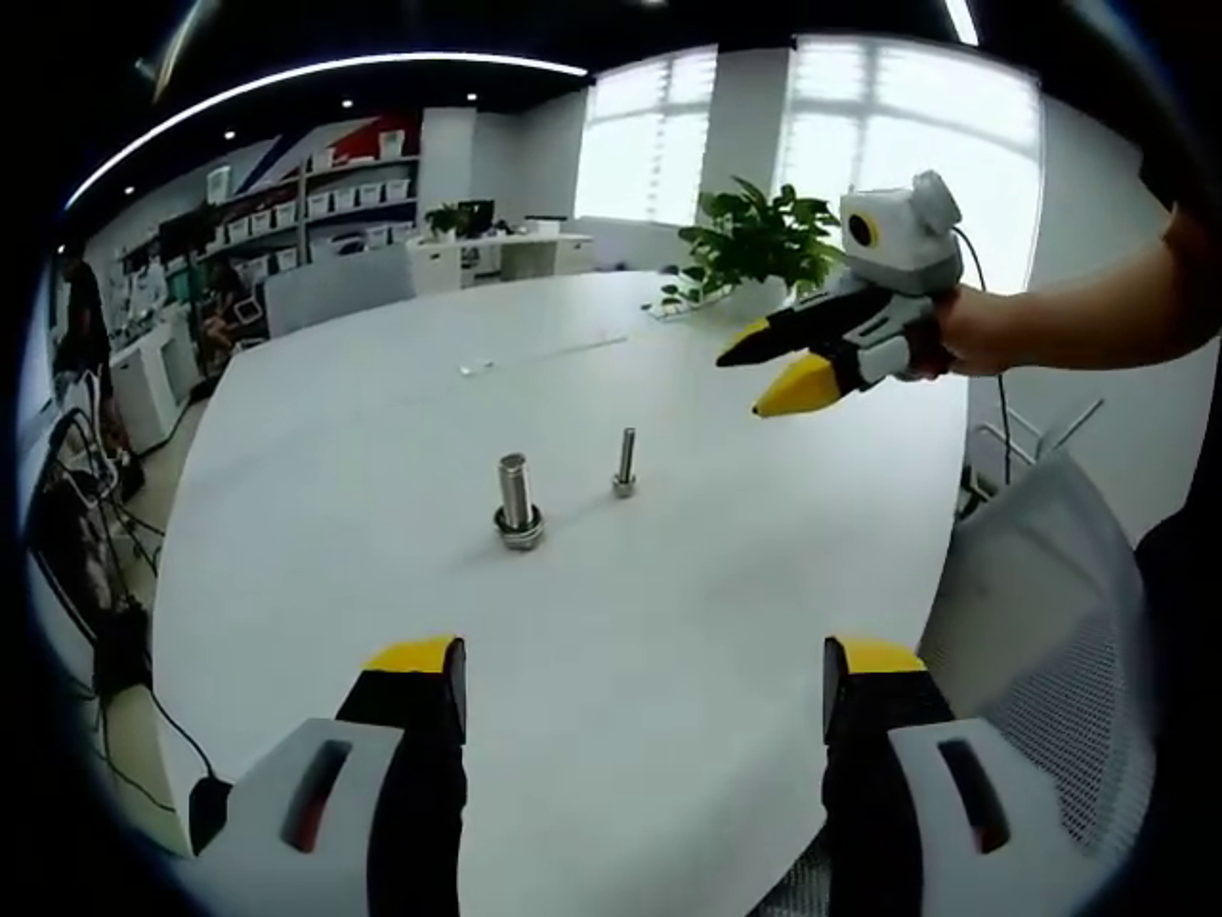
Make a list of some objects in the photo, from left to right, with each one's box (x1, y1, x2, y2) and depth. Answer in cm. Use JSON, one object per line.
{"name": "white desk", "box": [153, 273, 966, 917], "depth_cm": 26.5}
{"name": "white storage bin", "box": [309, 237, 336, 264], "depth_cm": 272.3}
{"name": "white storage bin", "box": [359, 181, 384, 208], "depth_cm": 277.2}
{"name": "green potted plant", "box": [426, 204, 468, 243], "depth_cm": 240.8}
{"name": "black computer monitor", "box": [456, 201, 495, 239], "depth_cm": 271.7}
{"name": "silver metal bolt", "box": [495, 453, 542, 550], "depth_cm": 26.1}
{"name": "silver metal bolt", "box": [611, 428, 636, 499], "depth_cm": 32.5}
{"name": "green potted plant", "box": [663, 176, 842, 309], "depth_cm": 78.8}

